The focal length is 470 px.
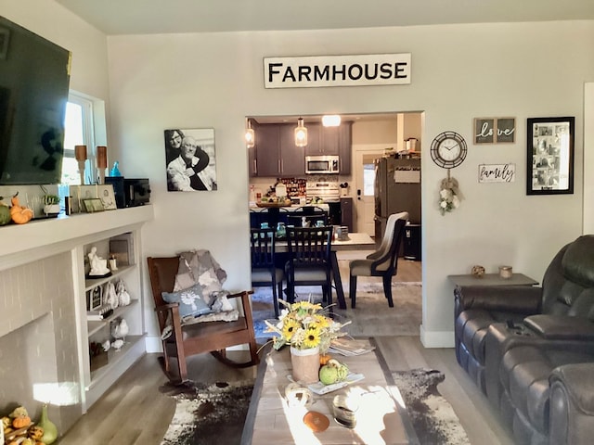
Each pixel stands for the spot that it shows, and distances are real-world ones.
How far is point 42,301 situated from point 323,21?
2.77m

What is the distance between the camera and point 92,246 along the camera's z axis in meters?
3.51

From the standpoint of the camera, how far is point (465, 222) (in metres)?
3.92

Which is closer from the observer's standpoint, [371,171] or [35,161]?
[35,161]

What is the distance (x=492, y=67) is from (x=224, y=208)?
250cm

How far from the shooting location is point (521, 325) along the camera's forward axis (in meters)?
2.80

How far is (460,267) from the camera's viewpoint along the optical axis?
3.96 m

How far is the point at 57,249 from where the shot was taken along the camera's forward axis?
2.66 meters

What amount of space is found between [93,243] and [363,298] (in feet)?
10.5

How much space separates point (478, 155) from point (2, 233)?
339cm

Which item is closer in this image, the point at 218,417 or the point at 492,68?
the point at 218,417

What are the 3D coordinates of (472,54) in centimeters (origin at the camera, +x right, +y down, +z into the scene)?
(143, -137, 381)

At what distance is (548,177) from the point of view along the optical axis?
151 inches

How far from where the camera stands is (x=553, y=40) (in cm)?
376

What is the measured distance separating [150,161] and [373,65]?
2.02 m

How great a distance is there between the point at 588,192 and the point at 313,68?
2.48 meters

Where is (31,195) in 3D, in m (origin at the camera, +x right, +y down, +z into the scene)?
(-1.55, -0.16, 2.73)

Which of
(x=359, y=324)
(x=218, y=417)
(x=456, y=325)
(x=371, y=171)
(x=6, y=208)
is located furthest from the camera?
(x=371, y=171)

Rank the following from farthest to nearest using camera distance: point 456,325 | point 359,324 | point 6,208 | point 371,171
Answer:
point 371,171
point 359,324
point 456,325
point 6,208

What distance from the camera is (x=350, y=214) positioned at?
984 centimetres

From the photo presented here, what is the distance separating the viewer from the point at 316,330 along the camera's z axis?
228 cm

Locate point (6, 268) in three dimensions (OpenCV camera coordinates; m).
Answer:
(-1.38, 0.22, 2.23)

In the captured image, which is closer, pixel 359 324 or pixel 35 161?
pixel 35 161
